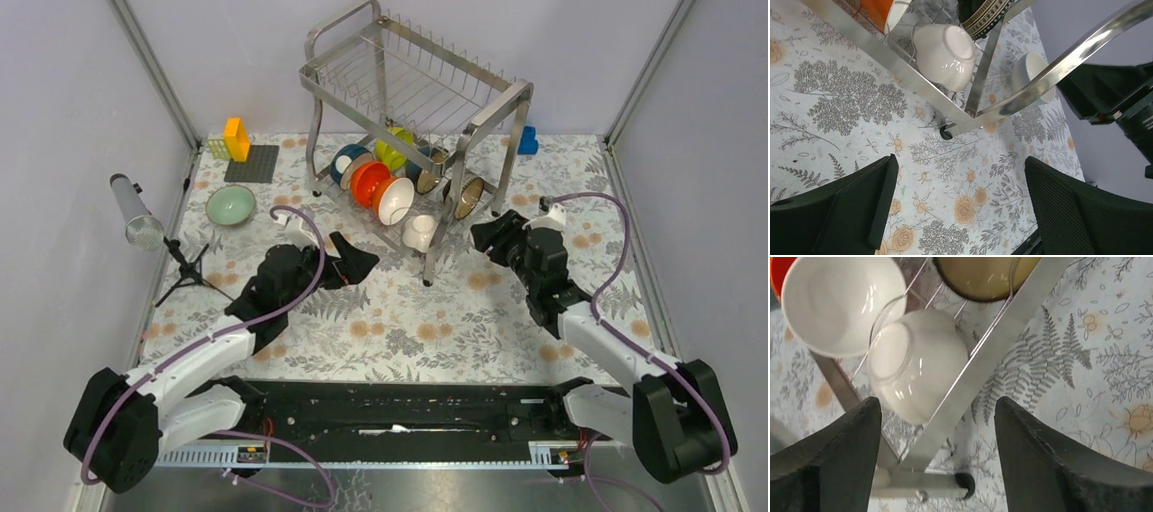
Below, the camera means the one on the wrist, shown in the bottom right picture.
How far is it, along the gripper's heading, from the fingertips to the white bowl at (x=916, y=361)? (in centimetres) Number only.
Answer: 9.0
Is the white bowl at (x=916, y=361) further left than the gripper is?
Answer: yes
